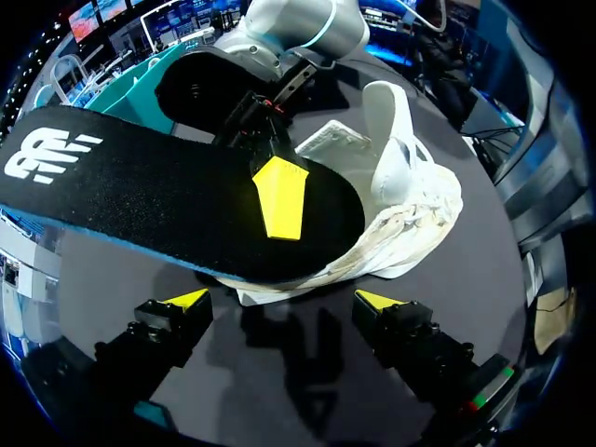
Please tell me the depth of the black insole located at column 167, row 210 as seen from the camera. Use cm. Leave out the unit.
6.4
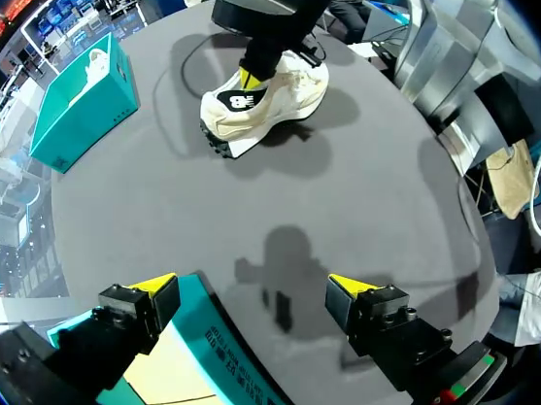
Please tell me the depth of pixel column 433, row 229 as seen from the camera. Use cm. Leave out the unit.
31.7
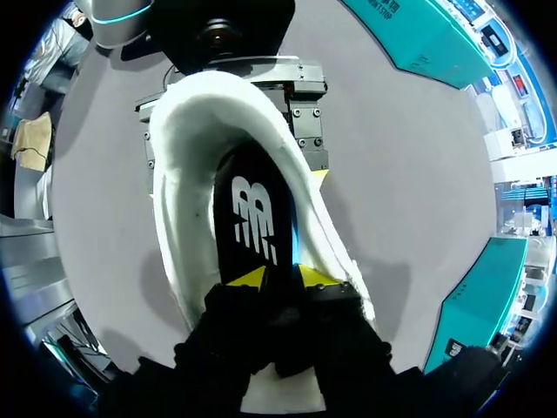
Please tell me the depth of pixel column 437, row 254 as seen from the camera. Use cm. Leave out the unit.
19.3
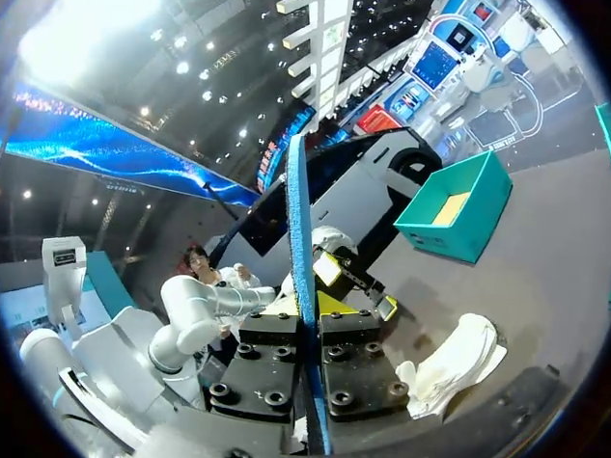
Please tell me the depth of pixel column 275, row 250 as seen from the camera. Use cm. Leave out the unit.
277.5
